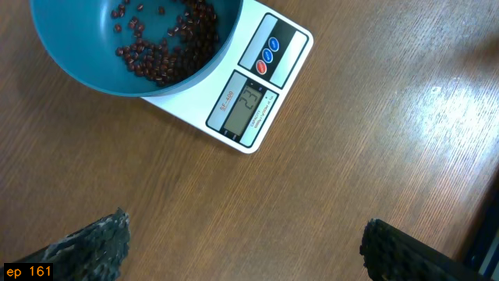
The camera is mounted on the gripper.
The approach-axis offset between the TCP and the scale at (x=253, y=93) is 19.9 centimetres.
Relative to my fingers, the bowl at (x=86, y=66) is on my left.
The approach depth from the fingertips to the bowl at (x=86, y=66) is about 15.3 centimetres.
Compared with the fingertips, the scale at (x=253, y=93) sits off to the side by 0.4 centimetres right.
